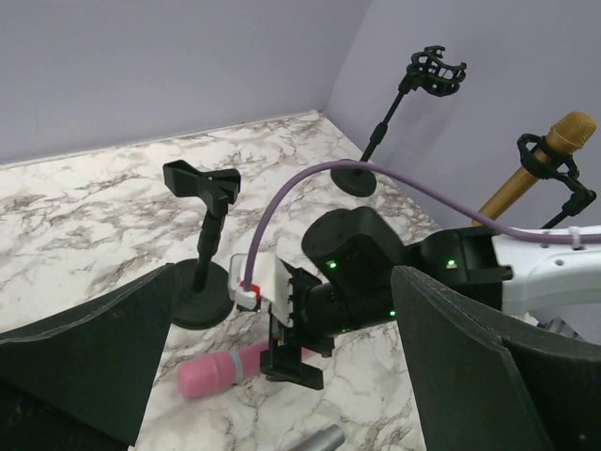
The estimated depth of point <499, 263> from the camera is 289 millimetres.
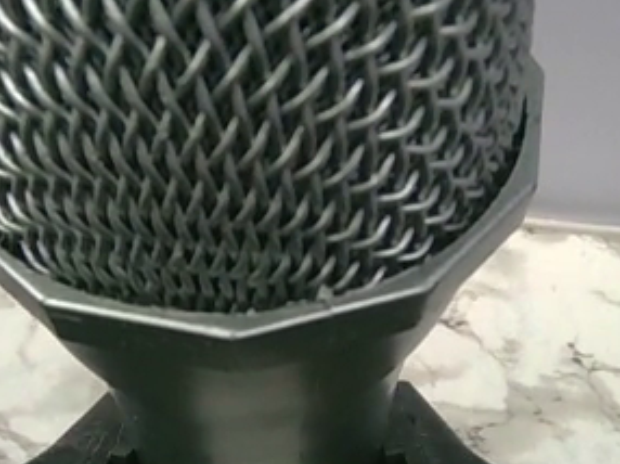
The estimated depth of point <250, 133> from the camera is 61 millimetres.
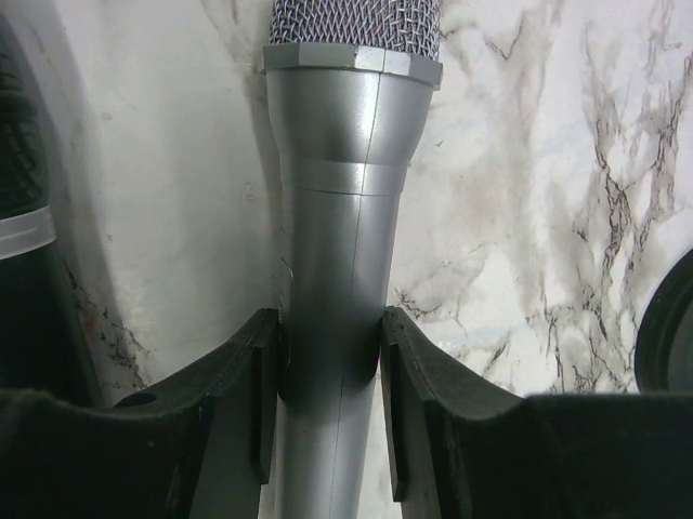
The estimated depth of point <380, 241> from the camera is 123 millimetres.
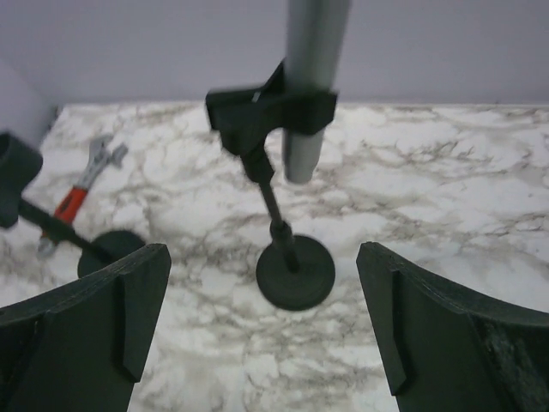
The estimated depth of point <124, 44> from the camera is 585 millimetres.
